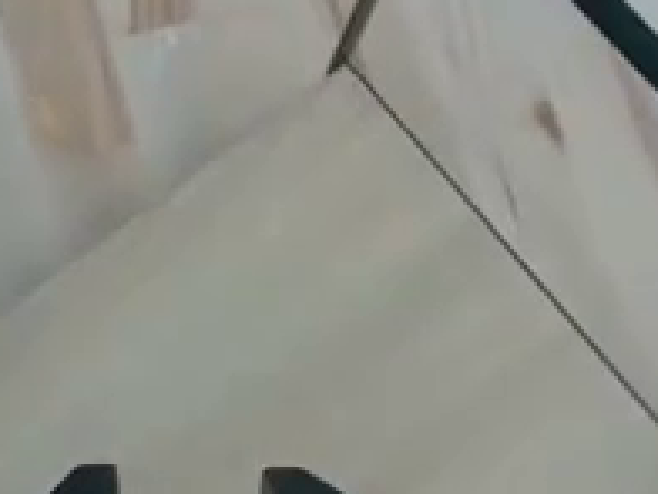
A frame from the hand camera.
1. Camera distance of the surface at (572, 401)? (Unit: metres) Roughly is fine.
~0.41 m
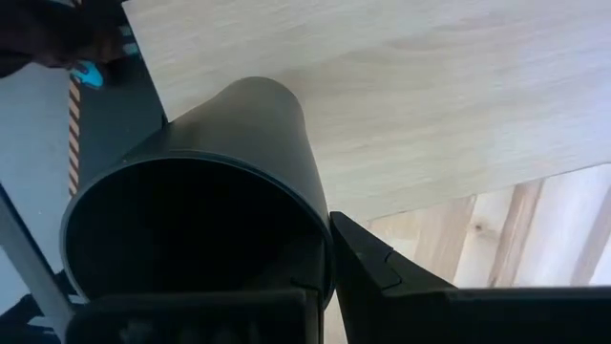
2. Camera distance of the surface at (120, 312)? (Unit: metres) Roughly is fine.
~0.03 m
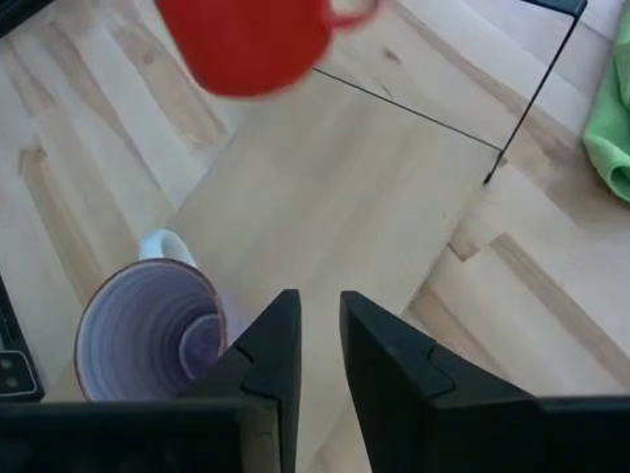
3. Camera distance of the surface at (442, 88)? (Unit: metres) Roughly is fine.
~0.40 m
